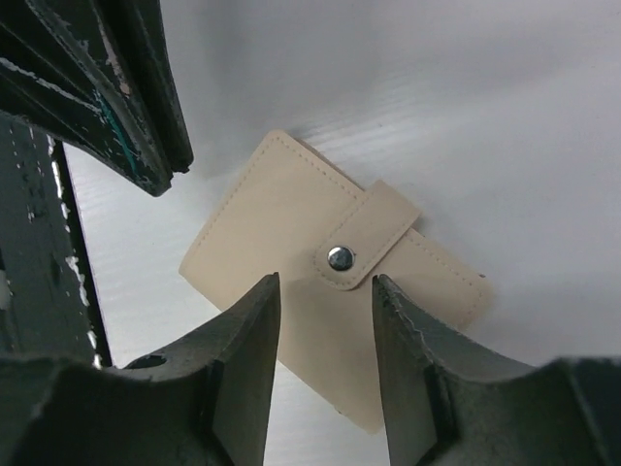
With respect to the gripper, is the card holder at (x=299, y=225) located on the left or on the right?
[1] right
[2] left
[2]
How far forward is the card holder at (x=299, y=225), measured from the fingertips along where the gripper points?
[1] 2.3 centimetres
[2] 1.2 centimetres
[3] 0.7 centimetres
[1]
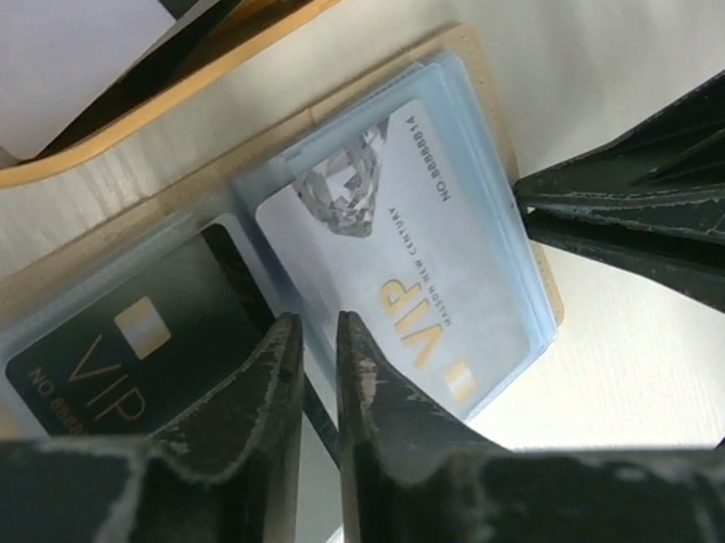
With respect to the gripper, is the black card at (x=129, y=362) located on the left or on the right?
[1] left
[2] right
[1]
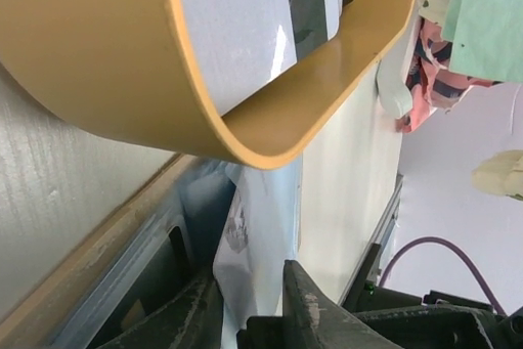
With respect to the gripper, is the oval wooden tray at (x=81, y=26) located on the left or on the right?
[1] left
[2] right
[1]
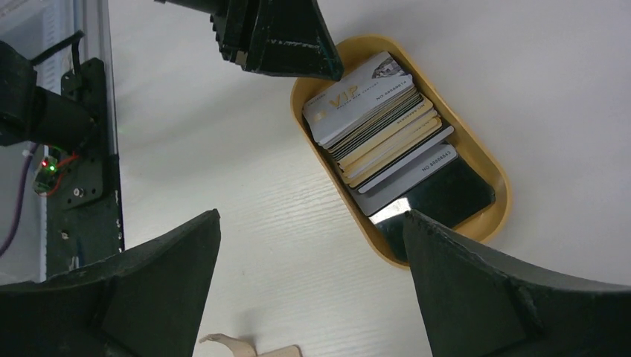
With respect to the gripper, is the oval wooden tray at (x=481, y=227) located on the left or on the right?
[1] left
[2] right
[2]
